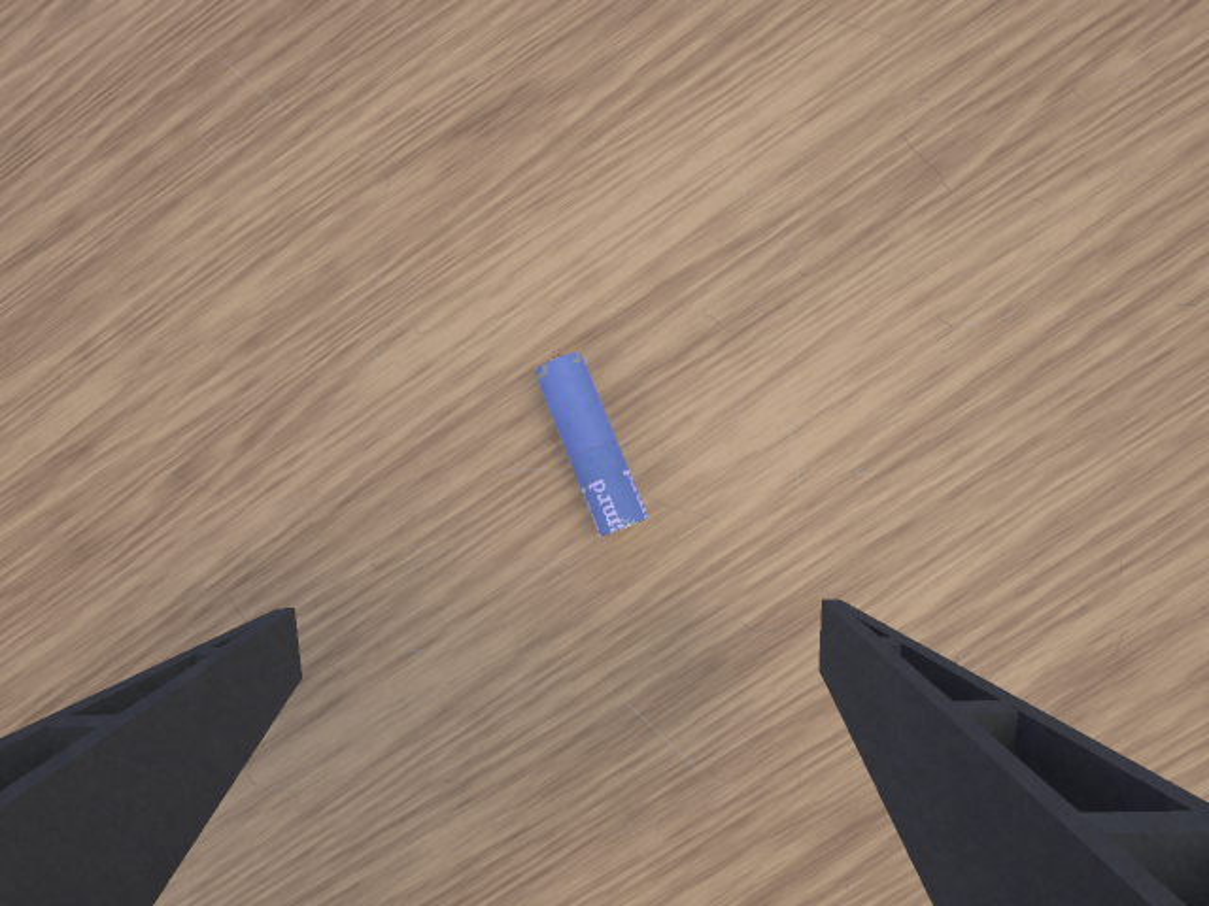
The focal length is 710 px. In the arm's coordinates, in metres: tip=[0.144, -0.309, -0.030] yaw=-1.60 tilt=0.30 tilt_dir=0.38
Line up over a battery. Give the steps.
Battery: at (590, 444)
Going straight down, the gripper lands at: (596, 602)
Offset right in the image ≈ 0.001 m
Offset up in the image ≈ 0.044 m
Image right, in the arm's axes = (cos(yaw), sin(yaw)) = (cos(-1.60), sin(-1.60)) = (-0.029, -1.000)
Image up, in the arm's axes = (-sin(yaw), cos(yaw)) = (1.000, -0.029)
Move = offset right × image right + offset up × image up = 0.001 × (-0.029, -1.000) + 0.044 × (1.000, -0.029) = (0.044, -0.002) m
Target = tip + move = (0.144, -0.309) + (0.044, -0.002) = (0.188, -0.311) m
Distance to move = √(0.044² + (-0.002)²) = 0.044 m
Lined up before the move (within 0.02 m)? 0.044 ≥ 0.02, so no
